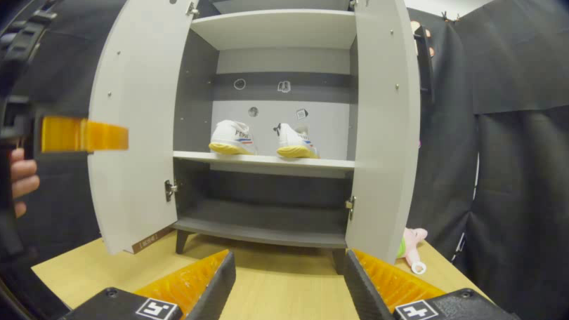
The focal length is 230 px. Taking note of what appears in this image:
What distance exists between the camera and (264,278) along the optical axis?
0.490 meters

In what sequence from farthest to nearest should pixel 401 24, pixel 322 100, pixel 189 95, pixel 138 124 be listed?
pixel 322 100
pixel 189 95
pixel 138 124
pixel 401 24

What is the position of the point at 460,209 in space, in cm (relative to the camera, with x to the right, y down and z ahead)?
(95.1, 29.4, 91.4)

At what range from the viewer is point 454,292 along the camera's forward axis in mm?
60

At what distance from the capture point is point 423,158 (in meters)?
0.941

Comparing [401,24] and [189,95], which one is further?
[189,95]

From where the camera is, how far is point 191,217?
1.937ft

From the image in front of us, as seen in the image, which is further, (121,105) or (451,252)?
(451,252)

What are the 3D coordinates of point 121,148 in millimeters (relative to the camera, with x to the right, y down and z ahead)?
(-325, -30, 361)

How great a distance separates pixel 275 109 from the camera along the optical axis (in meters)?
0.772

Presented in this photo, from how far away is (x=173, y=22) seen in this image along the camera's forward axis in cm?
42.9

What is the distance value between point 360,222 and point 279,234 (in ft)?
0.702

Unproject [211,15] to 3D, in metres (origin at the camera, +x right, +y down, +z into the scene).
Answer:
(-0.260, -0.581, 0.602)

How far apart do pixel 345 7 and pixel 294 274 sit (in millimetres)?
979

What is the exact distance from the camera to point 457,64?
84.7cm

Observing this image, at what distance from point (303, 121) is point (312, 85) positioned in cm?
14.9

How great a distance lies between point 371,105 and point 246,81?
0.537 metres

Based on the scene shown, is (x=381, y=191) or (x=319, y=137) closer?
(x=381, y=191)

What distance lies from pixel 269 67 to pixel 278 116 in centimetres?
21.5

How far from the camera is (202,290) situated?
0.297 ft

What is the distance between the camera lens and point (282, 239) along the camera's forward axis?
0.498m

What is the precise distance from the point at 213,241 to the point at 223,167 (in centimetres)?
29.6

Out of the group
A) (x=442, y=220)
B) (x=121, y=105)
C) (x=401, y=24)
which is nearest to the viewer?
(x=401, y=24)
